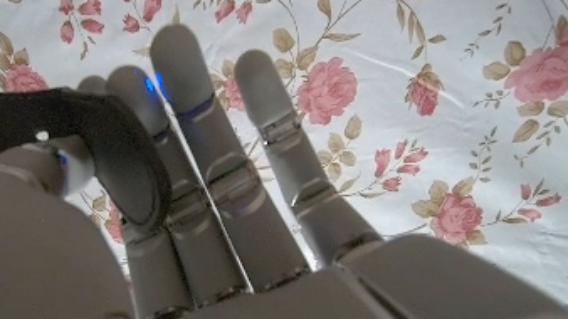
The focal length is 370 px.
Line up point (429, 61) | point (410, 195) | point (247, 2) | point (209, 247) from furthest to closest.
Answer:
1. point (410, 195)
2. point (429, 61)
3. point (247, 2)
4. point (209, 247)

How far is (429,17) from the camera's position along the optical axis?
1.438ft

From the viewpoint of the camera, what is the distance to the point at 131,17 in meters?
0.398

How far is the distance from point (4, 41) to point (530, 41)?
21.89 inches

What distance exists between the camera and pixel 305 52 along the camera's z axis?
433mm

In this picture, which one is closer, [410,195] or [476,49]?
[476,49]

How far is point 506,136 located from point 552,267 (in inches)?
6.85

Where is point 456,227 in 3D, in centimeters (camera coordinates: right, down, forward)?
(19.6, 7.9, 51.6)

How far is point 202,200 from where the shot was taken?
0.365 feet

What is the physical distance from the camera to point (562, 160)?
50.5cm

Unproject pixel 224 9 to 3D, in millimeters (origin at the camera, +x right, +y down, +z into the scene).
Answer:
(-66, -144, 408)

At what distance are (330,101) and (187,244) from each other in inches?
14.34

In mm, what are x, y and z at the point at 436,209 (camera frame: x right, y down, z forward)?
(171, 58, 507)

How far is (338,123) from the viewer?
461mm

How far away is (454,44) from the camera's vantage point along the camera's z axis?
449 mm

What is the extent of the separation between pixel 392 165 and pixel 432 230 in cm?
9.6

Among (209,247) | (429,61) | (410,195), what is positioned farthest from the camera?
(410,195)

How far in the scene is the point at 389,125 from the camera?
46.9cm

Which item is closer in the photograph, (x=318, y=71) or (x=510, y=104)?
(x=318, y=71)

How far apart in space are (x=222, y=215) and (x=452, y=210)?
17.80 inches

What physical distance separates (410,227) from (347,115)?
0.157m

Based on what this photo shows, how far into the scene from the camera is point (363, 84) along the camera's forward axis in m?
0.452

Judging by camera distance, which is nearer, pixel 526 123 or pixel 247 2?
pixel 247 2
